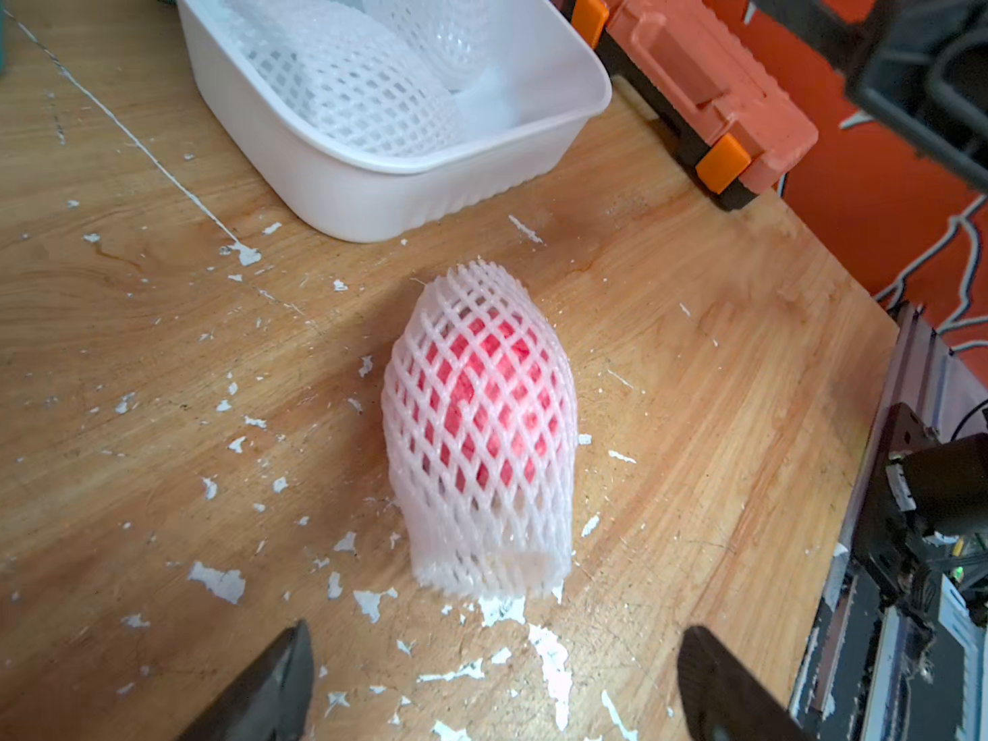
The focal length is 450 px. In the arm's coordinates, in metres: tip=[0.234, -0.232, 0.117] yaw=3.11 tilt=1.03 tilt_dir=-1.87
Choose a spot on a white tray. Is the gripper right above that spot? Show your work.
White tray: pixel (358, 195)
Spot straight below the gripper: (394, 655)
Offset right in the picture ≈ -0.045 m
Offset up in the picture ≈ 0.175 m
Picture right, in the arm's axes = (cos(yaw), sin(yaw)) = (cos(3.11), sin(3.11)) = (-1.000, 0.032)
Picture up, in the arm's axes = (-sin(yaw), cos(yaw)) = (-0.032, -1.000)
Move = offset right × picture right + offset up × picture up = -0.045 × (-1.000, 0.032) + 0.175 × (-0.032, -1.000) = (0.039, -0.176) m
New position = tip + move = (0.234, -0.232) + (0.039, -0.176) = (0.273, -0.408) m
Distance to move = √(0.039² + (-0.176)²) = 0.180 m
Lined up (within 0.02 m)? 0.180 ≥ 0.02, so no
